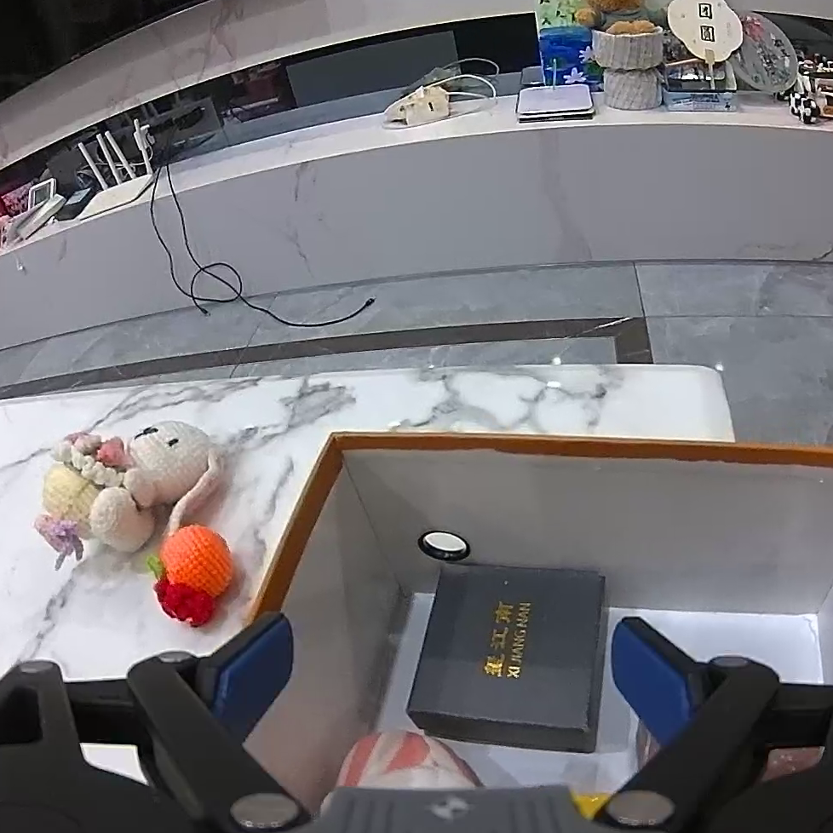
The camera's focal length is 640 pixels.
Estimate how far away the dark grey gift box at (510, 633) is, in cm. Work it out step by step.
True span ≈ 7.8 cm
Edges: (500, 745), (516, 566)
Span in the image = √((516 - 500)² + (745 - 566)²) = 180 px
Distance = focal length · true span / span in the image = 640 · 7.8 / 180 = 27.7 cm
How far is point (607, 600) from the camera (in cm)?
28.8
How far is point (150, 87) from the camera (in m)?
1.22
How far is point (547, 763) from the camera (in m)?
0.25
